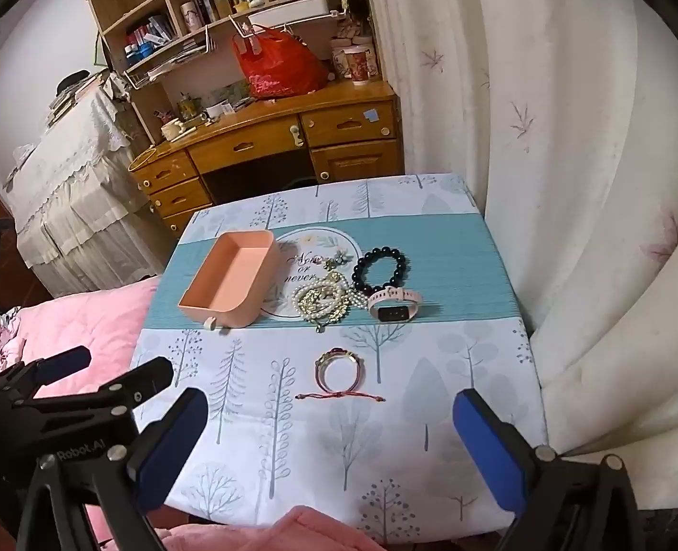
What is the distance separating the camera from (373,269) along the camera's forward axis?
0.465m

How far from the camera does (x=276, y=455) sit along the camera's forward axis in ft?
0.998

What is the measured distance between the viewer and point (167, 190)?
1165 mm

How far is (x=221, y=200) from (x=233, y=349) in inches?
42.49

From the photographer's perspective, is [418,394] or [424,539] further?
[418,394]

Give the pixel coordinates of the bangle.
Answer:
(339, 369)

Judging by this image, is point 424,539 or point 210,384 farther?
point 210,384

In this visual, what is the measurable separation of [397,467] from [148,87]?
1815 millimetres

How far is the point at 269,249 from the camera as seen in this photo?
0.474 meters

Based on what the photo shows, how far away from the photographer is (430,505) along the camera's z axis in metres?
0.236

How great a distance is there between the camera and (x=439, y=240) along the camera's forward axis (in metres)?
0.480

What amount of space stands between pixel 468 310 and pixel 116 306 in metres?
0.964

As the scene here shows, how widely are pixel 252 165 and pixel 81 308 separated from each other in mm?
1118

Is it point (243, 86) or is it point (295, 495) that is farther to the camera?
point (243, 86)

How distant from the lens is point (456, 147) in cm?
60.6

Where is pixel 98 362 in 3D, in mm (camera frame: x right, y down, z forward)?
(-704, 232, 611)

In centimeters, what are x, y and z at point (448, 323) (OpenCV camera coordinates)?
(15.2, 6.4, 38.0)

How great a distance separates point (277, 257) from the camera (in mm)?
503

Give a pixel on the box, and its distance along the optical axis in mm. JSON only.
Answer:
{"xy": [229, 278], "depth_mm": 513}
